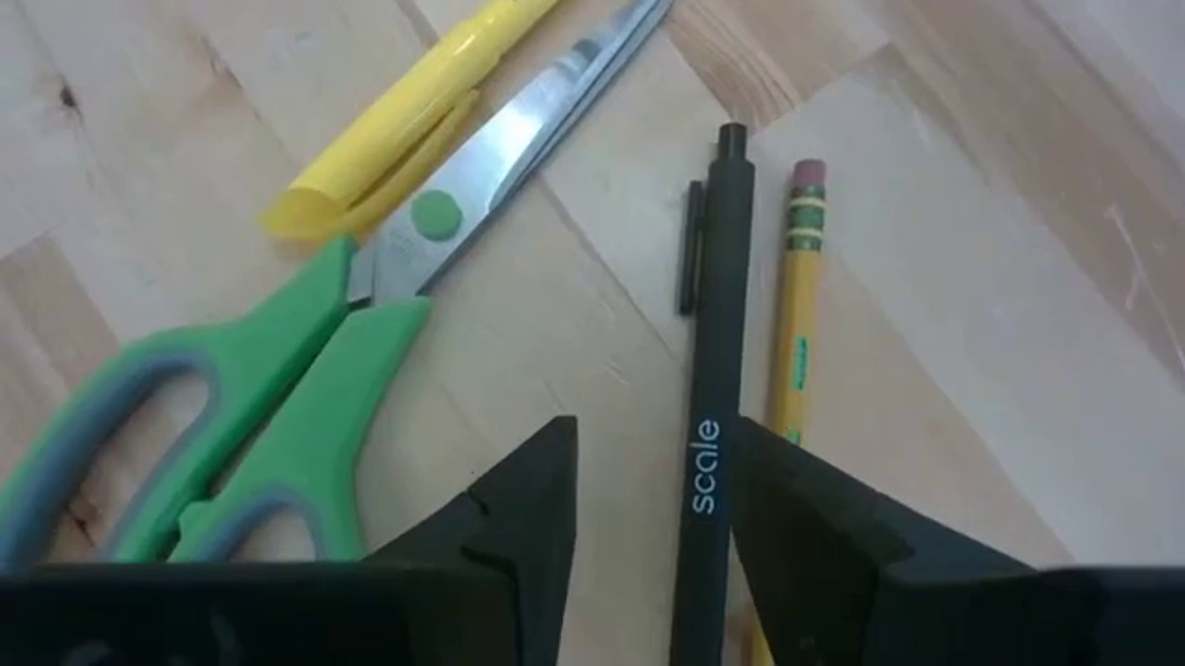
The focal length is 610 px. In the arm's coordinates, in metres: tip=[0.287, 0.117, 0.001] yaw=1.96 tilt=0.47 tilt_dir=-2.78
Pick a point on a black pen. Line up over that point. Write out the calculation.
Black pen: at (710, 400)
Going straight down, the gripper lands at: (642, 435)
Gap right in the picture: about 0.013 m
Gap up in the picture: about 0.008 m
Picture right, in the arm's axes = (cos(yaw), sin(yaw)) = (cos(1.96), sin(1.96)) = (-0.379, 0.925)
Picture up, in the arm's axes = (-sin(yaw), cos(yaw)) = (-0.925, -0.379)
Move = gap right * picture right + gap up * picture up = 0.013 * (-0.379, 0.925) + 0.008 * (-0.925, -0.379) = (-0.012, 0.009) m
Target = tip + move = (0.287, 0.117) + (-0.012, 0.009) = (0.275, 0.126) m
Distance to move = sqrt((-0.012)^2 + 0.009^2) = 0.015 m
Already lined up (within 0.02 m)? 0.015 < 0.02, so yes
